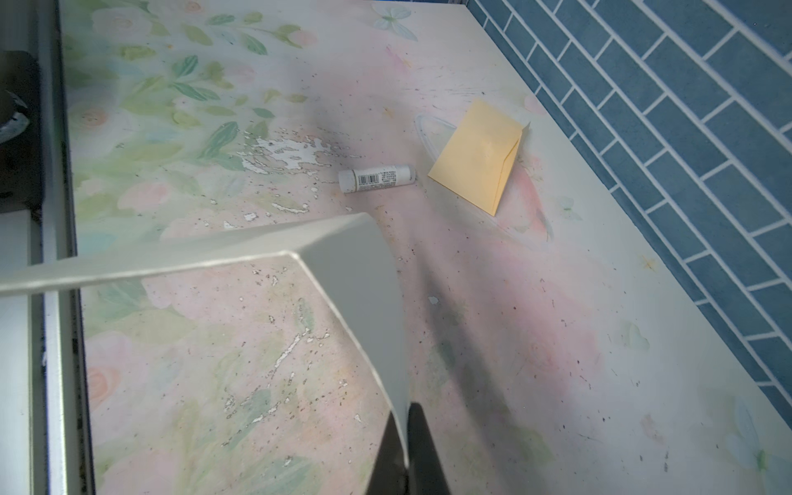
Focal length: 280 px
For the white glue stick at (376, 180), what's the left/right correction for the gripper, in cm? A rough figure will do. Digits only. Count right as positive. -3
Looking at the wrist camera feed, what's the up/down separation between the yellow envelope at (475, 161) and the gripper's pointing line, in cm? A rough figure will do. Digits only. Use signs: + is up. +2
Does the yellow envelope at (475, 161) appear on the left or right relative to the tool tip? right
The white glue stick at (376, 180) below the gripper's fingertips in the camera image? no
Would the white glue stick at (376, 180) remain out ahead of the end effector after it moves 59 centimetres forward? no
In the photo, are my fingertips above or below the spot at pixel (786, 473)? above
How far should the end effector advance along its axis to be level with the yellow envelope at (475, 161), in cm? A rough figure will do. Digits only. 40
